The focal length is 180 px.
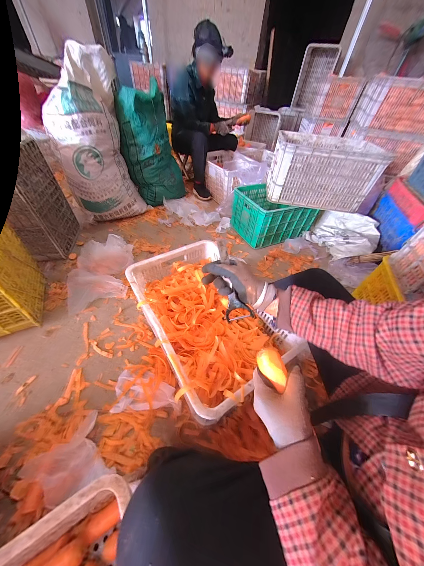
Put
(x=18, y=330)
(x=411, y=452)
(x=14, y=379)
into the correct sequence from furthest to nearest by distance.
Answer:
(x=18, y=330), (x=14, y=379), (x=411, y=452)

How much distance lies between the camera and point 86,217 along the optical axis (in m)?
1.186

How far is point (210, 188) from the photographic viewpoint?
1.577 metres

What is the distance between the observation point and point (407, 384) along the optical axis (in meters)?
0.268

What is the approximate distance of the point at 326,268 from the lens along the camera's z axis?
107.1 cm

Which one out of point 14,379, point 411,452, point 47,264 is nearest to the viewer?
point 411,452

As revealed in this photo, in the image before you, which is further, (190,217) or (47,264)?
(190,217)

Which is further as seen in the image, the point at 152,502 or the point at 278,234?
the point at 278,234

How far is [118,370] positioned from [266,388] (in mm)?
586

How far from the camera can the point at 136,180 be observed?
1292mm

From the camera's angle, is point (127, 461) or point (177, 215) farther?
point (177, 215)

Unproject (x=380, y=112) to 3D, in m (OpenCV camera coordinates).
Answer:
(1.178, -1.187, 1.254)

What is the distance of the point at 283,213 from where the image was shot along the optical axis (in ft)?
3.394

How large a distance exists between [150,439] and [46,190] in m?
1.168

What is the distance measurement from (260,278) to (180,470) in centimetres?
87.9

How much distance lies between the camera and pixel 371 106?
1.302m

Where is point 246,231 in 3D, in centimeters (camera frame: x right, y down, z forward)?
(22.7, -33.3, 117.6)

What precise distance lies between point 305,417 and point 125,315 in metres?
0.758

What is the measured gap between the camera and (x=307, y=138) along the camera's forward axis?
1.050 meters

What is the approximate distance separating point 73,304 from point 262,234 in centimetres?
103.4

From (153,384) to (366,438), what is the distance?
56.8 cm

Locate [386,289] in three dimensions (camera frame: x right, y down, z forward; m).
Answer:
(0.653, 0.023, 0.683)

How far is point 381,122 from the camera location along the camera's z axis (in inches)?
50.63
